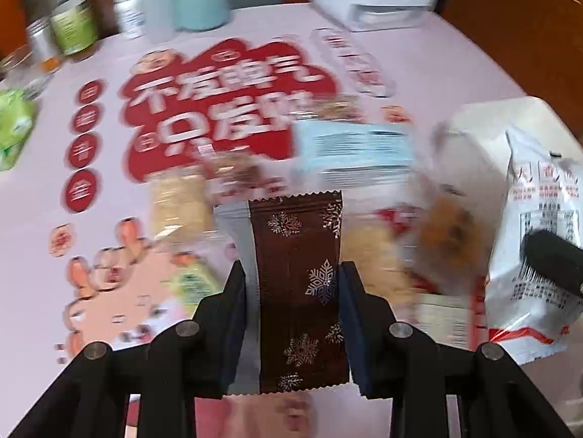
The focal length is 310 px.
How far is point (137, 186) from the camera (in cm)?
33.2
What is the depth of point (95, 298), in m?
0.256
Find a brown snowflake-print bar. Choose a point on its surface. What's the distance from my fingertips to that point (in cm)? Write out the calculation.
Where the fingertips would meet: pixel (288, 273), depth ≈ 13.1 cm
Brown snowflake-print bar: pixel (295, 232), depth ≈ 11.2 cm
Ahead = object depth - fingertip depth = 11.2 - 13.1 = -1.9 cm
Right of the fingertips ≈ 0.3 cm
Down from the fingertips ≈ -2.0 cm
Straight-line distance = sqrt(ahead^2 + right^2 + down^2) = sqrt((-1.9)^2 + 0.3^2 + (-2.0)^2) = 2.8 cm
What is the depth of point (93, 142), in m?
0.362
